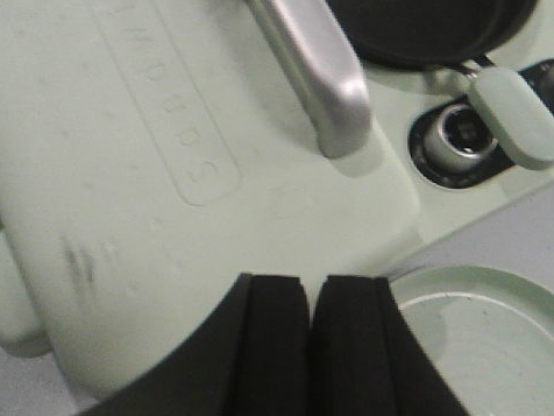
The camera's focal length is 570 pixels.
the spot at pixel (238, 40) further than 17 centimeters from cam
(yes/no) Yes
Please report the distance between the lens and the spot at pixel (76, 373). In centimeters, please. Maybe 22.9 centimeters.
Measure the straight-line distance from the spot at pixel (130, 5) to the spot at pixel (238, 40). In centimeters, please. Looks like 5.2 centimeters.
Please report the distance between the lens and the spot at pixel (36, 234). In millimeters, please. Its depth is about 238 millimeters.
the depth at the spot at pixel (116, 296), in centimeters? Its depth is about 23.2 centimeters.
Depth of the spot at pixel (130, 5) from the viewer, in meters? Estimated at 0.267 meters.
